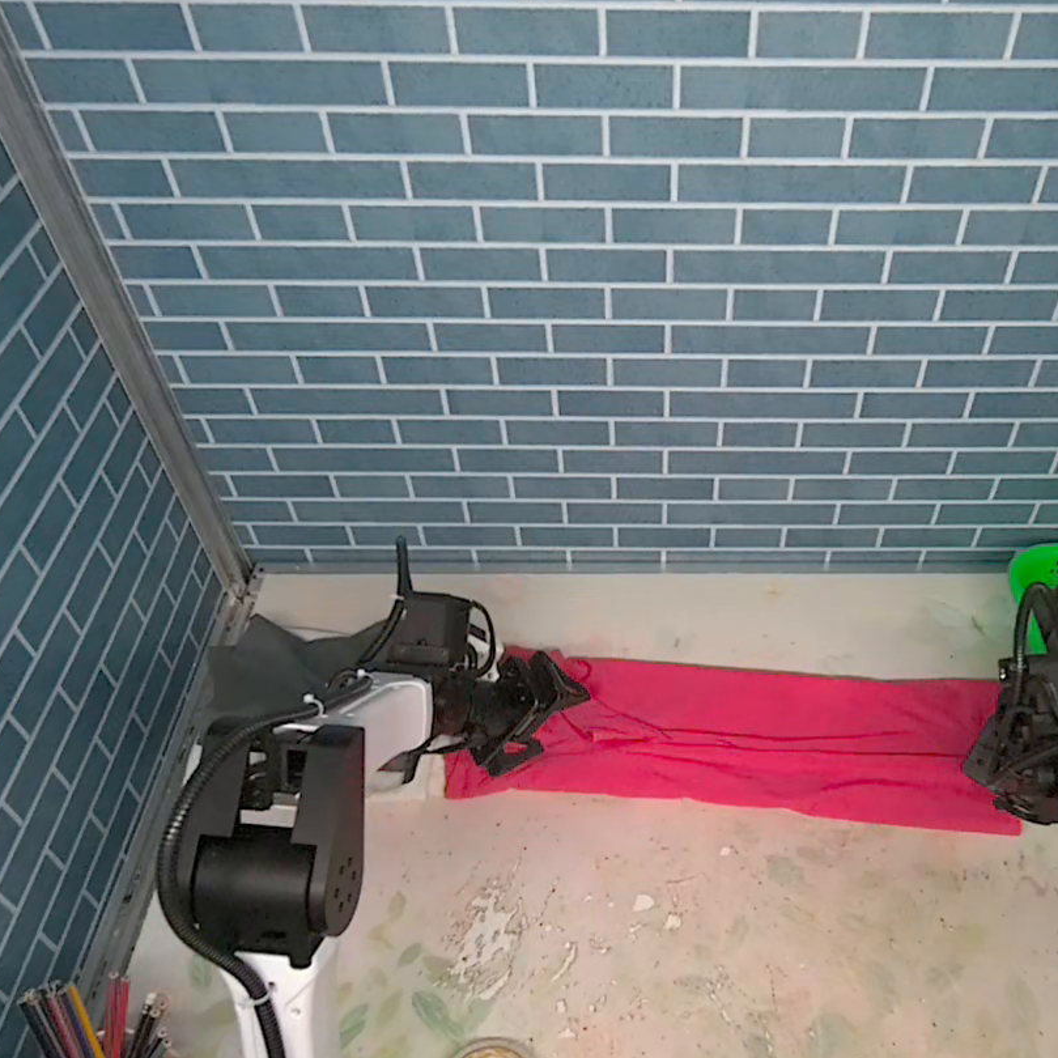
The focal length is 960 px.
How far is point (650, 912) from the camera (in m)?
0.94
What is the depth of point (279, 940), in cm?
56.6
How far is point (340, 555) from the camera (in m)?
1.27
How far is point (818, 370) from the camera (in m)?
1.05
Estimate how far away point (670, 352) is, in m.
1.03
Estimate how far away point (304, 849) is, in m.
0.56
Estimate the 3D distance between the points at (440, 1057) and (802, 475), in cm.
74.7
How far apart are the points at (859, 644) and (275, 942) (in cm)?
78.7
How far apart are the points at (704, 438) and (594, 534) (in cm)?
20.1
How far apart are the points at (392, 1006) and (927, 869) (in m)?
0.53
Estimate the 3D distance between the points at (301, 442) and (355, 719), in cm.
58.7
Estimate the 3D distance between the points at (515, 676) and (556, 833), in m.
0.18
